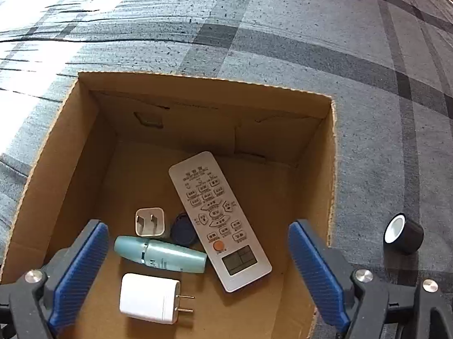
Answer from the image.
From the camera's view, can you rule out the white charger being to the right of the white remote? Yes
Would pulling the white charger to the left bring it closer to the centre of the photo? No
